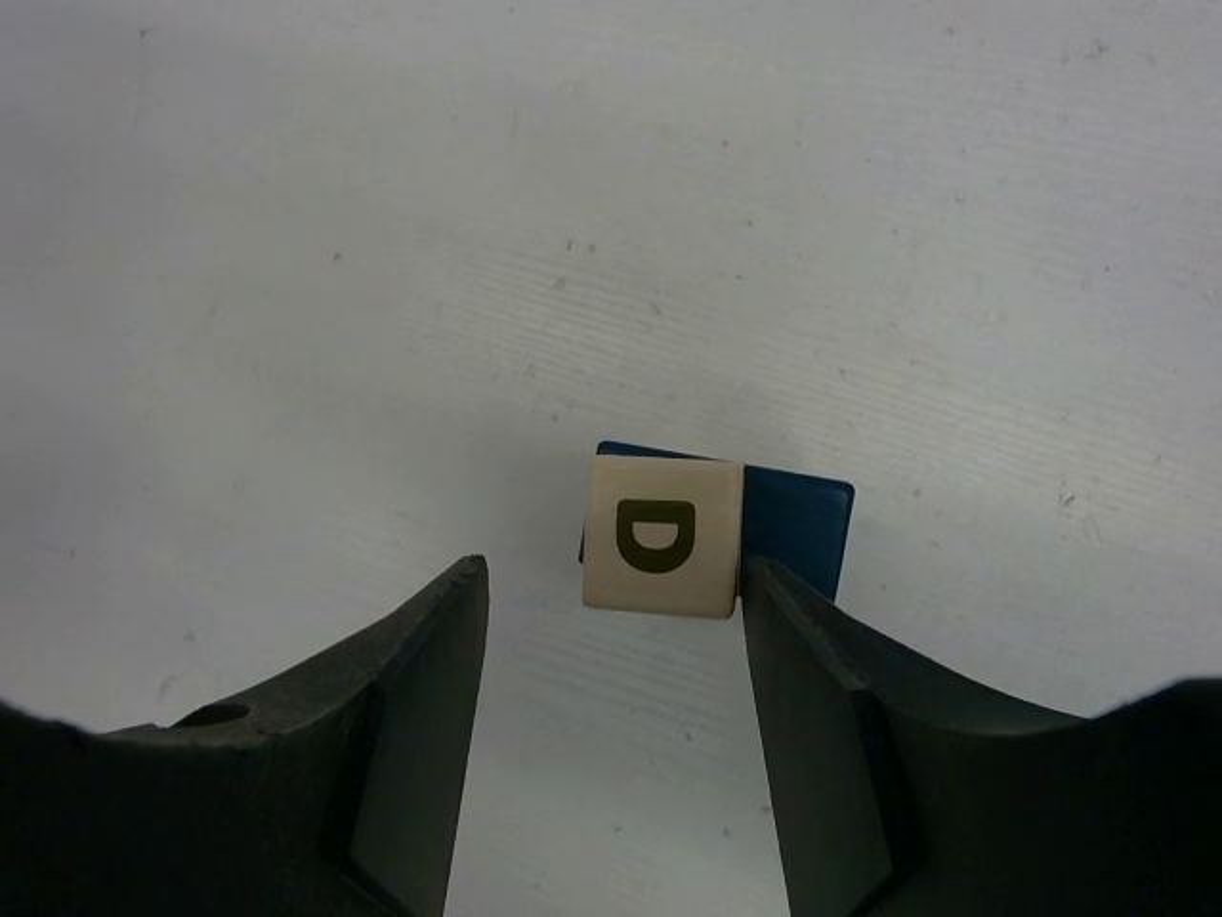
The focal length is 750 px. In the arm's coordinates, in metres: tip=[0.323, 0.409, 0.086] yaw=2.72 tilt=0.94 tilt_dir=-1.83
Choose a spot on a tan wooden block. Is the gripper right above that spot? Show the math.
Tan wooden block: pixel (663, 524)
Spot straight below the gripper: (619, 560)
Gap right in the picture ≈ 0.010 m
Gap up in the picture ≈ 0.008 m
Picture right, in the arm's axes = (cos(yaw), sin(yaw)) = (cos(2.72), sin(2.72)) = (-0.912, 0.409)
Picture up, in the arm's axes = (-sin(yaw), cos(yaw)) = (-0.409, -0.912)
Move = gap right × picture right + gap up × picture up = 0.010 × (-0.912, 0.409) + 0.008 × (-0.409, -0.912) = (-0.012, -0.003) m
Target = tip + move = (0.323, 0.409) + (-0.012, -0.003) = (0.311, 0.406) m
Distance to move = √((-0.012)² + (-0.003)²) = 0.012 m
Lined up (within 0.02 m)? 0.012 < 0.02, so yes
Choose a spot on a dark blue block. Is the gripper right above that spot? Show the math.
Dark blue block: pixel (795, 514)
Spot straight below the gripper: (619, 560)
Gap right in the picture ≈ 0.034 m
Gap up in the picture ≈ 0.009 m
Picture right, in the arm's axes = (cos(yaw), sin(yaw)) = (cos(2.72), sin(2.72)) = (-0.912, 0.409)
Picture up, in the arm's axes = (-sin(yaw), cos(yaw)) = (-0.409, -0.912)
Move = gap right × picture right + gap up × picture up = 0.034 × (-0.912, 0.409) + 0.009 × (-0.409, -0.912) = (-0.035, 0.006) m
Target = tip + move = (0.323, 0.409) + (-0.035, 0.006) = (0.288, 0.415) m
Distance to move = √((-0.035)² + 0.006²) = 0.036 m
Lined up (within 0.02 m)? 0.036 ≥ 0.02, so no
